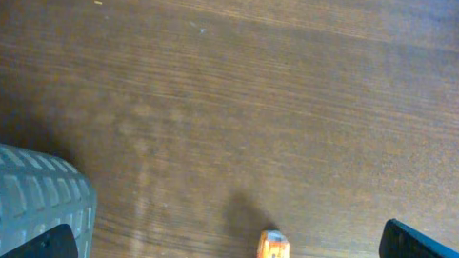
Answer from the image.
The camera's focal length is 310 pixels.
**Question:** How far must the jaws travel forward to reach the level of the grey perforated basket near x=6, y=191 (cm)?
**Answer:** Roughly 6.4 centimeters

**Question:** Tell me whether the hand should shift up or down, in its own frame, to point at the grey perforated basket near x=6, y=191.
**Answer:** Down

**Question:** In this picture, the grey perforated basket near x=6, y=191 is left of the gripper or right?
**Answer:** Left

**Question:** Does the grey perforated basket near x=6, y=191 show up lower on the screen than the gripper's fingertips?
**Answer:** No

